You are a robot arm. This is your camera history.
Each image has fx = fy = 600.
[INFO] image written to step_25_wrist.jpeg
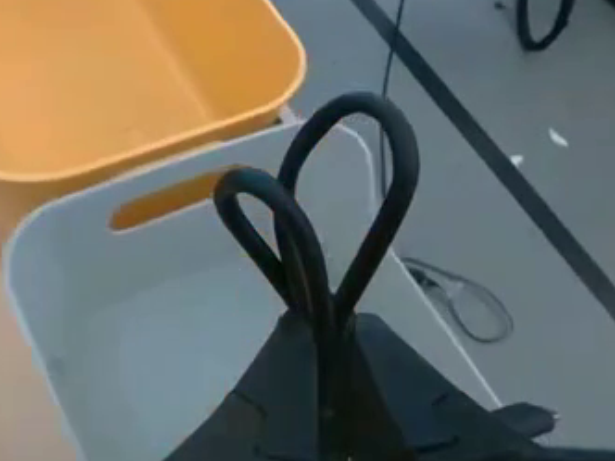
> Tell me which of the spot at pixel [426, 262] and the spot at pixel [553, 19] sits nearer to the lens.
The spot at pixel [426, 262]
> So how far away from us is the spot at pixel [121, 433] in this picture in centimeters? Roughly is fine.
23 cm
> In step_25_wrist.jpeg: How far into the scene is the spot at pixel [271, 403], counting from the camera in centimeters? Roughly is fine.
7 cm
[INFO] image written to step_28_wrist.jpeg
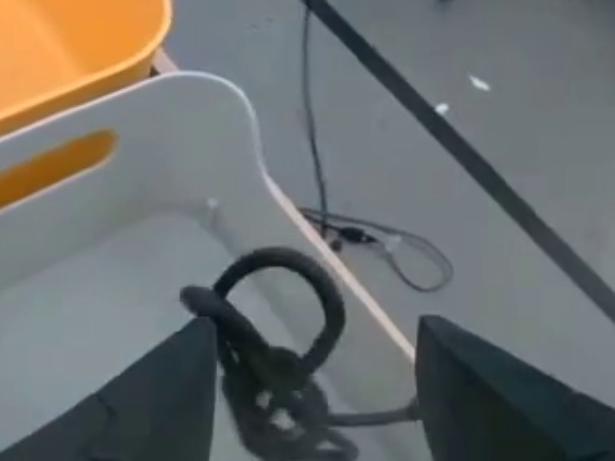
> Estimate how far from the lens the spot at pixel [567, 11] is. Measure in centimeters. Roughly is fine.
200 cm
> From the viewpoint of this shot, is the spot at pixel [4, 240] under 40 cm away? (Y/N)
Y
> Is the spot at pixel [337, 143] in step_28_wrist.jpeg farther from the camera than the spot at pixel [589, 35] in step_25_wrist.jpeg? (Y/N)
N
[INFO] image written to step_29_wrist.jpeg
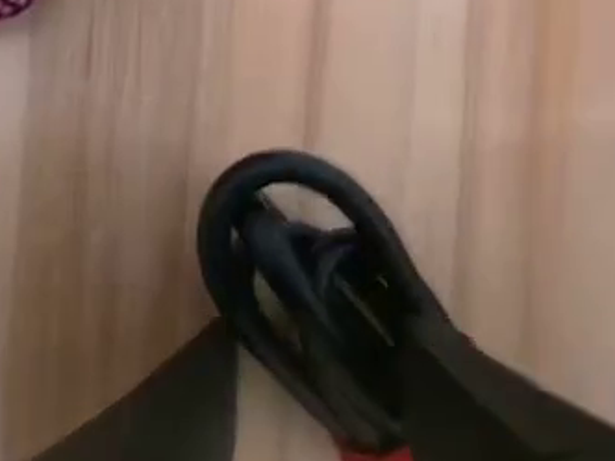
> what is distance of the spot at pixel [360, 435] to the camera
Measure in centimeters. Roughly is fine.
10 cm
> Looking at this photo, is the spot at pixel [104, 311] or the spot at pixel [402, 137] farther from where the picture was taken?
The spot at pixel [402, 137]
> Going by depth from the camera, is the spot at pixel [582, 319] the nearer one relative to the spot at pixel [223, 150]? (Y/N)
N
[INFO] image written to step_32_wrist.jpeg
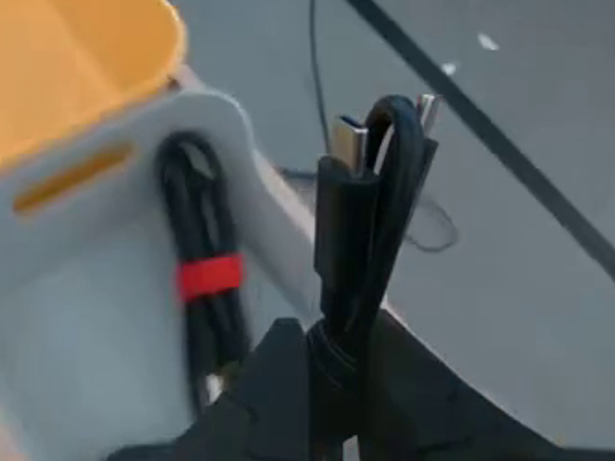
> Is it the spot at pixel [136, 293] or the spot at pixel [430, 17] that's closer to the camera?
The spot at pixel [136, 293]
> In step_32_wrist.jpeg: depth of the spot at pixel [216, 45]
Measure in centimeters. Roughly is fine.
145 cm
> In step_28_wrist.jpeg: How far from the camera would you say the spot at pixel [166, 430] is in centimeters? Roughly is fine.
7 cm
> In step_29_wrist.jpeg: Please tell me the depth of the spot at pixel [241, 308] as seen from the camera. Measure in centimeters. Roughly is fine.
9 cm
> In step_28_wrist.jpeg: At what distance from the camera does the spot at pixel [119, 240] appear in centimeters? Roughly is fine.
25 cm
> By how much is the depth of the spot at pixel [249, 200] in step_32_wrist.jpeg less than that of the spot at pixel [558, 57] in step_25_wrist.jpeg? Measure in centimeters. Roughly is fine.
160 cm
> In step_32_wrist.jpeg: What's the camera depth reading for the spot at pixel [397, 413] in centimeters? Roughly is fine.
7 cm
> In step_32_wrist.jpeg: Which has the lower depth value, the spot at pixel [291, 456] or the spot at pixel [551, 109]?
The spot at pixel [291, 456]
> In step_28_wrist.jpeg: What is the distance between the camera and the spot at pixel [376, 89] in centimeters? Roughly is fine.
158 cm
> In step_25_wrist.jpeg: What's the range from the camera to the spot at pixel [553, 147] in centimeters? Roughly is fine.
167 cm
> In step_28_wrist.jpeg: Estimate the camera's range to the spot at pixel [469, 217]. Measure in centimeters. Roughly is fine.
146 cm
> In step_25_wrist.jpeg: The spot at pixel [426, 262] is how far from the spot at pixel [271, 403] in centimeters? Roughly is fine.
133 cm
